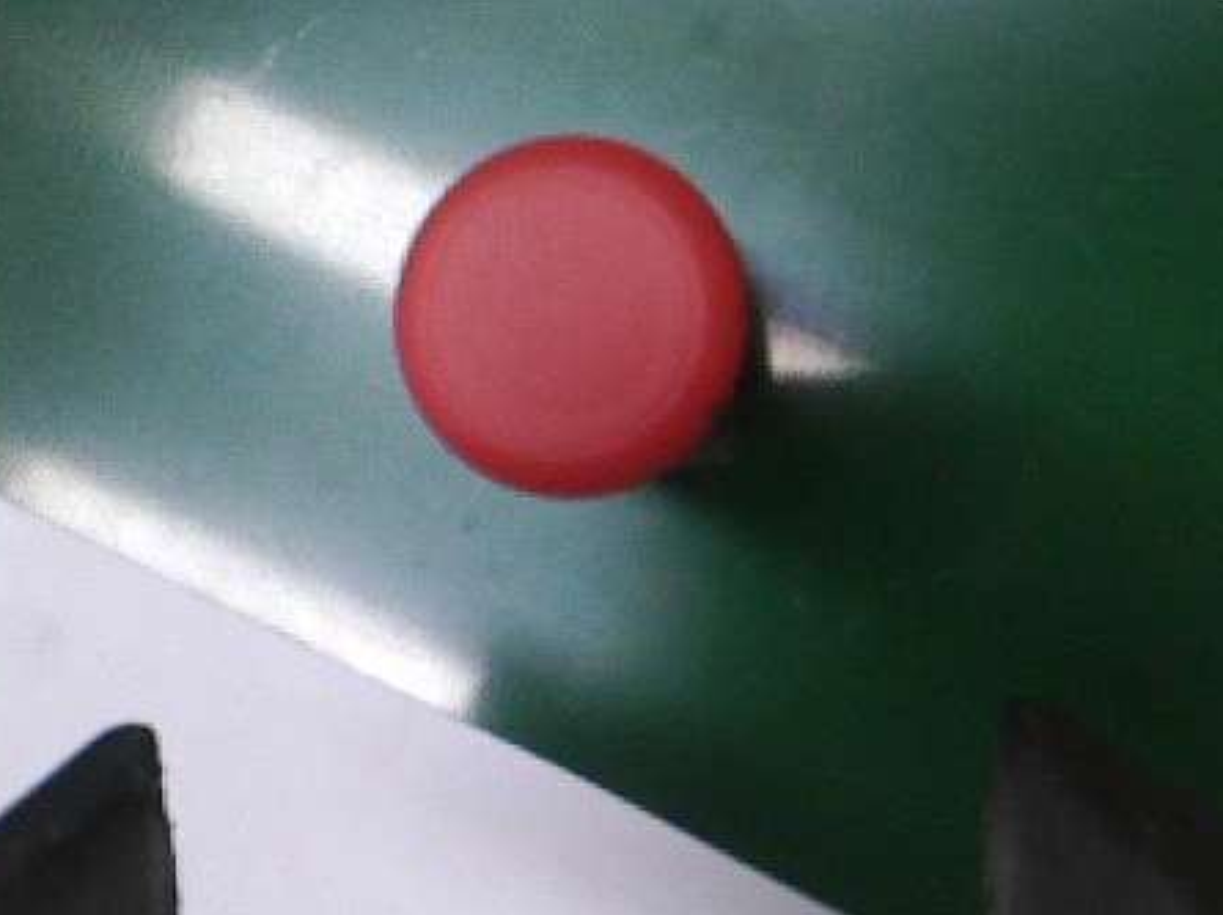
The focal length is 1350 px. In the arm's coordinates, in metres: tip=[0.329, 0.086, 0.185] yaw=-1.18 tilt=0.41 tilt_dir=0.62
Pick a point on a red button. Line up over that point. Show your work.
Red button: pixel (570, 300)
Spot straight below the gripper: (666, 673)
Offset right in the image ~ -0.001 m
Offset up in the image ~ 0.045 m
Image right, in the arm's axes = (cos(yaw), sin(yaw)) = (cos(-1.18), sin(-1.18)) = (0.381, -0.925)
Image up, in the arm's axes = (-sin(yaw), cos(yaw)) = (0.925, 0.381)
Move = offset right * image right + offset up * image up = -0.001 * (0.381, -0.925) + 0.045 * (0.925, 0.381) = (0.041, 0.018) m
Goal = tip + move = (0.329, 0.086) + (0.041, 0.018) = (0.370, 0.104) m
Length of the move = sqrt(0.041**2 + 0.018**2) = 0.045 m
Already lined up (within 0.02 m)? 0.045 >= 0.02, so no
